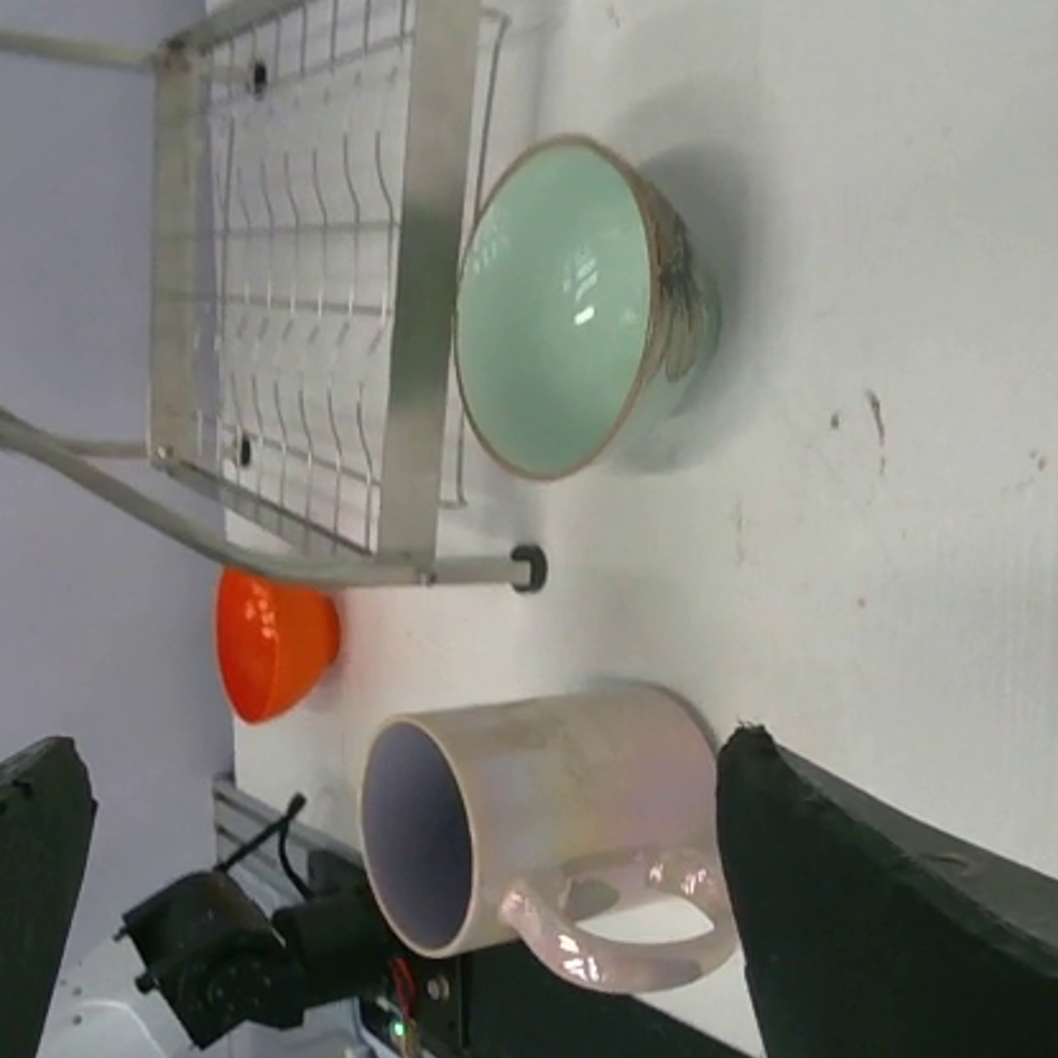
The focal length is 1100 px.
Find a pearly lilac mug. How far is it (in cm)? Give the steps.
Location: (539, 801)
Edge pixels: (526, 702), (559, 975)
Apparent span = √((559 − 526)² + (975 − 702)²) = 275 px
Physical span ≈ 9.5 cm
Depth = focal length × physical span / apparent span = 1100 × 9.5 / 275 = 38.0 cm
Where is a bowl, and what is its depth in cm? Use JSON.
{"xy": [592, 307], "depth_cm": 42.8}
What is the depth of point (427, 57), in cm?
43.9
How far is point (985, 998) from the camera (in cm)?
8.0
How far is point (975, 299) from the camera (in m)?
0.316
